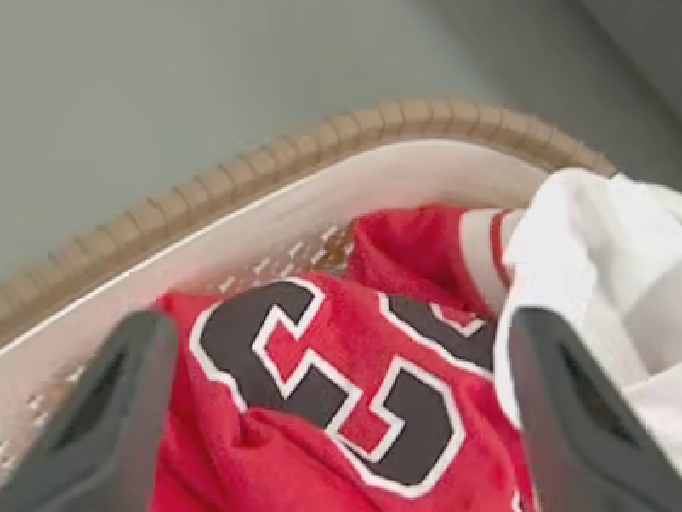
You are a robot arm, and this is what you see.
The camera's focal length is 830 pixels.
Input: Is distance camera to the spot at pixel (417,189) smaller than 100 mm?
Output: no
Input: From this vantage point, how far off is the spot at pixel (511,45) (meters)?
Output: 0.451 m
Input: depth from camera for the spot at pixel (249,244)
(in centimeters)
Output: 21.9 cm
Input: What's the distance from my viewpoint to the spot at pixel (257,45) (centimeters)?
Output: 40.1 cm
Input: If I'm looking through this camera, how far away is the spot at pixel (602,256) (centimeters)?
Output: 19.8 cm
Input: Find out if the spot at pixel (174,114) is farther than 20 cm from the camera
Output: yes
